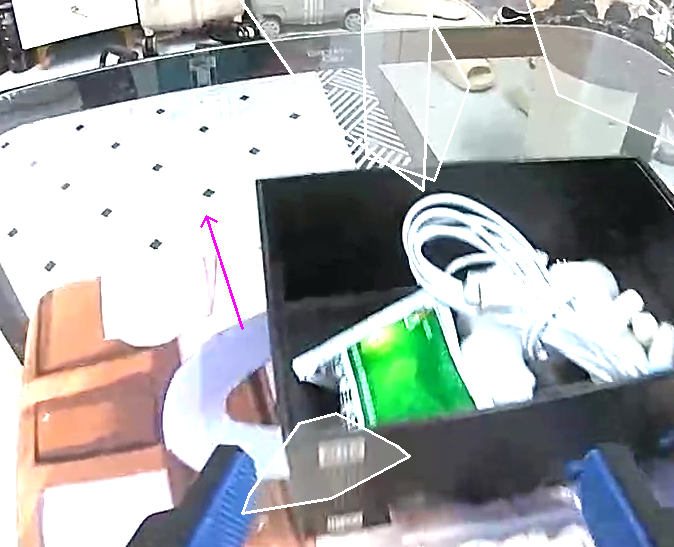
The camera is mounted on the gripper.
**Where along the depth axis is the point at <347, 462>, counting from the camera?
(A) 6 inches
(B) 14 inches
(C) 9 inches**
A

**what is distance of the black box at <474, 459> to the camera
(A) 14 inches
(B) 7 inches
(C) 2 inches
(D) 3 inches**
B

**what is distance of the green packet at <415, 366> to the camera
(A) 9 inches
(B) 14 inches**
A

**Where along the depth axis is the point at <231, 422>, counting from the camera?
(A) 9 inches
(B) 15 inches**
A

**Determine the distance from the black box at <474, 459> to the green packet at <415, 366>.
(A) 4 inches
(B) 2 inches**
B

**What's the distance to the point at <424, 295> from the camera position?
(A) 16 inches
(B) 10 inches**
B

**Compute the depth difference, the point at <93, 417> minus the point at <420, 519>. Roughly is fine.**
2 inches.

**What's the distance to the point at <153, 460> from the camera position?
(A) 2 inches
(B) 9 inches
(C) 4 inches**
B

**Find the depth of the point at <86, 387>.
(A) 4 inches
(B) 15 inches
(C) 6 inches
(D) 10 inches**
D

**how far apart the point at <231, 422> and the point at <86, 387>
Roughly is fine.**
3 inches.

